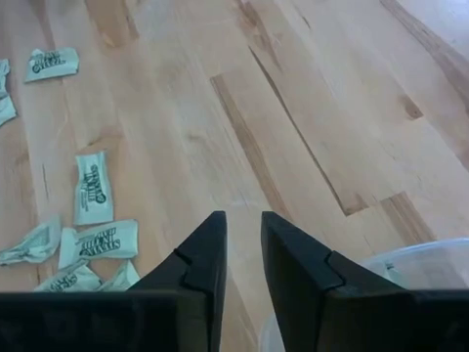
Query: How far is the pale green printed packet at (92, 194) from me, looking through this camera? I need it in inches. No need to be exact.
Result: Approx. 10 inches
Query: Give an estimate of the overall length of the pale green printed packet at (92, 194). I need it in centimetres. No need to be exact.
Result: Approx. 6 centimetres
